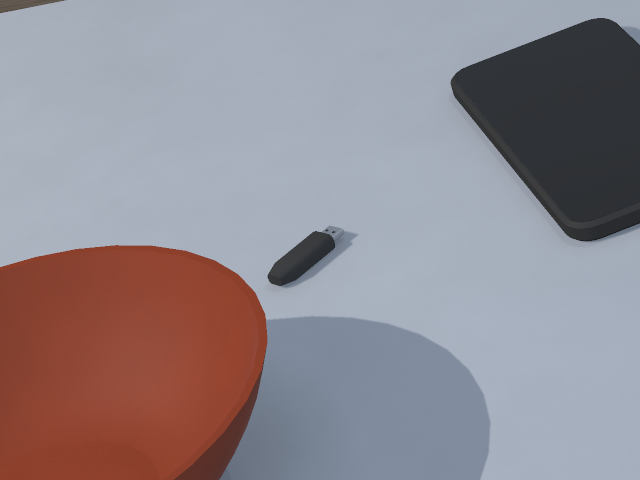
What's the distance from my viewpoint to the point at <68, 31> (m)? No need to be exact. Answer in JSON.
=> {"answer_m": 1.08}
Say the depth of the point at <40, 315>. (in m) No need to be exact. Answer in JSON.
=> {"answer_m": 0.78}
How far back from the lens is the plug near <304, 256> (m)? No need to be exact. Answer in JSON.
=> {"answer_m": 0.82}
